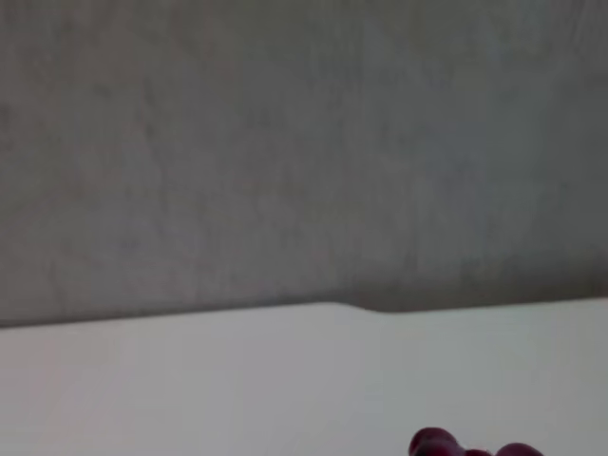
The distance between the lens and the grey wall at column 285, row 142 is 44.3 cm.
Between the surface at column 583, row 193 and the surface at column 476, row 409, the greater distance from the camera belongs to the surface at column 583, row 193.
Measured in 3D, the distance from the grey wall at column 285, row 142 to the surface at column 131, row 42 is 12.9 cm.
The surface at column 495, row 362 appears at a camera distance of 41.2 cm.
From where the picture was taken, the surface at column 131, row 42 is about 40.4 cm away.
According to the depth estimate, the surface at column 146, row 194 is 45.4 cm from the camera.
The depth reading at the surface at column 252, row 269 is 48.6 cm.
